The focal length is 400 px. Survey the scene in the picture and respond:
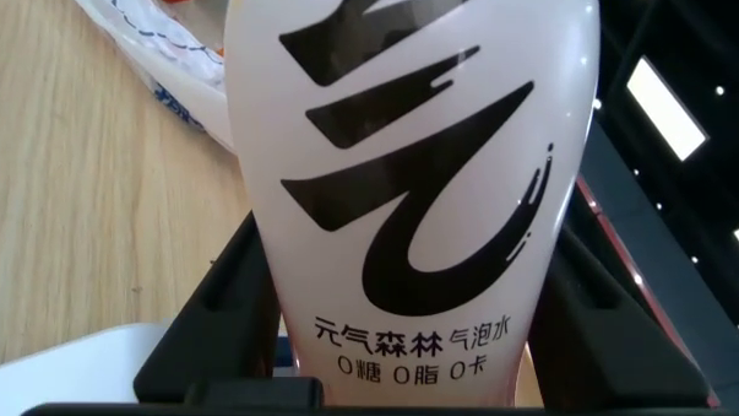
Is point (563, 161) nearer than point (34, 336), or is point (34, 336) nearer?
point (563, 161)

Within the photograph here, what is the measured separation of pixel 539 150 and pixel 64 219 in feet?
0.623

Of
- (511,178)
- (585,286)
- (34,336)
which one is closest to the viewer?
(511,178)

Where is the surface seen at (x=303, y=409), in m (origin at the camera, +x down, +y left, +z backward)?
(0.028, 0.009, -0.056)

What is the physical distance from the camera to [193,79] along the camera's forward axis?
0.842 ft

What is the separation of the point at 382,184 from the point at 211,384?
0.134 feet

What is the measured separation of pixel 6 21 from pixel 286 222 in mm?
212

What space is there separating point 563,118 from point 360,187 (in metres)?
0.033

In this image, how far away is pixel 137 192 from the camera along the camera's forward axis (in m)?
0.216

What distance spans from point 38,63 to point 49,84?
11 mm

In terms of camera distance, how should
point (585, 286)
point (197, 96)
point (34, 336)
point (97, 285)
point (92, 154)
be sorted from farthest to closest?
1. point (197, 96)
2. point (92, 154)
3. point (97, 285)
4. point (34, 336)
5. point (585, 286)

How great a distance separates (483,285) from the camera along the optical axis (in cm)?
7.2

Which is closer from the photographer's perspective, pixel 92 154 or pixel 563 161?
pixel 563 161

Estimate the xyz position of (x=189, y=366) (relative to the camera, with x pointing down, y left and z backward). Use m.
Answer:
(0.026, 0.030, -0.067)

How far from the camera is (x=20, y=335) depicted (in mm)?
134

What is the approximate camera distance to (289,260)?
0.248ft

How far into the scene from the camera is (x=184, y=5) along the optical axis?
0.366 metres

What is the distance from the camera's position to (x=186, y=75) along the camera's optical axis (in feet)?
0.836

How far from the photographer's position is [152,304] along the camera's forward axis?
19.3 cm

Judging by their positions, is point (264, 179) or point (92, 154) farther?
point (92, 154)

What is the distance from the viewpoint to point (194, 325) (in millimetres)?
75

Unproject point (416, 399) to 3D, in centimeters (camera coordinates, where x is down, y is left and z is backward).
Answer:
(4.0, -1.0, -8.3)

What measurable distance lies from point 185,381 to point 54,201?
0.150 meters
